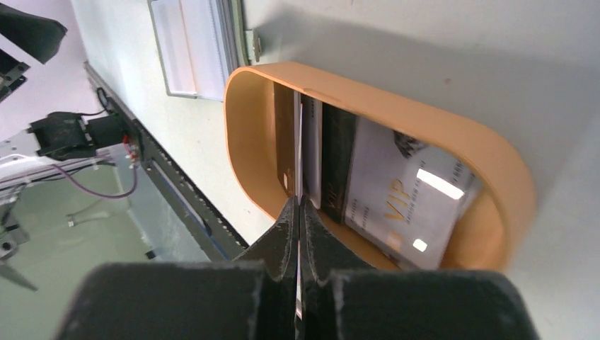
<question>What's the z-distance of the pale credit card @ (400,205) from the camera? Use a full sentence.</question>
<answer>The pale credit card @ (400,205) sits 6.5 inches from the camera.</answer>
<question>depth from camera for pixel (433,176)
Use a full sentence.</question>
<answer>The distance between the lens and pixel (433,176) is 5.7 inches.</answer>
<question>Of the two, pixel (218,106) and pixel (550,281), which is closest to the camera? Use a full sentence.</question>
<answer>Comparing pixel (218,106) and pixel (550,281), the smaller distance from the camera belongs to pixel (550,281).</answer>
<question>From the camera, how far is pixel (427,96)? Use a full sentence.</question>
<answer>The depth at pixel (427,96) is 5.9 inches.</answer>
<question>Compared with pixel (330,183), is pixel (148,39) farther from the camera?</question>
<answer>Yes</answer>
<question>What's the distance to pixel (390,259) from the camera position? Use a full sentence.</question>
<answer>Measured from the camera, pixel (390,259) is 7.2 inches away.</answer>
